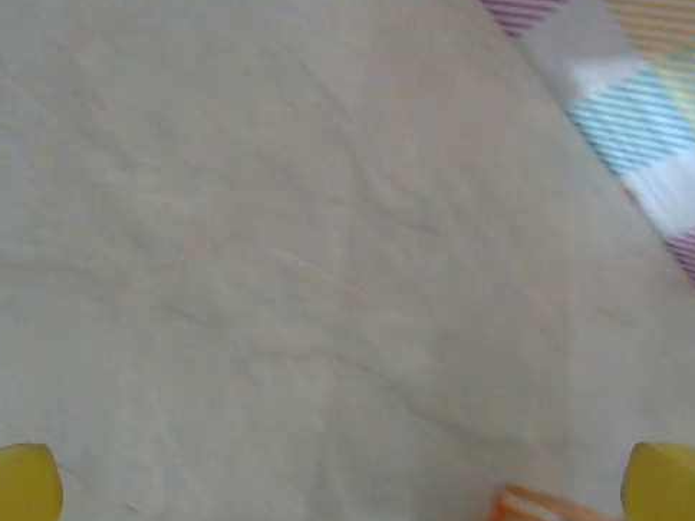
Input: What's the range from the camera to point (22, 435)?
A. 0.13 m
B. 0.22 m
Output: B
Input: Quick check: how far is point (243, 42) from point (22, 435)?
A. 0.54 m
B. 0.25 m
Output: B
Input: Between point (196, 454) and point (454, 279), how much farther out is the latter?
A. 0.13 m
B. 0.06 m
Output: A
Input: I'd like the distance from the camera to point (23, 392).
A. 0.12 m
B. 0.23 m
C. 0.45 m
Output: B
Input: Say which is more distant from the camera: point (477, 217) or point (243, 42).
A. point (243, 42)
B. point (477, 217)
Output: B
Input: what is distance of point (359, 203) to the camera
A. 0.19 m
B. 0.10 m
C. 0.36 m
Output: C
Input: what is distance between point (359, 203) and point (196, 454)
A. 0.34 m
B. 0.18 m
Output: B
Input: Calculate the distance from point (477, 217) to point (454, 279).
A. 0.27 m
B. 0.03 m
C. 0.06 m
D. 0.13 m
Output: C
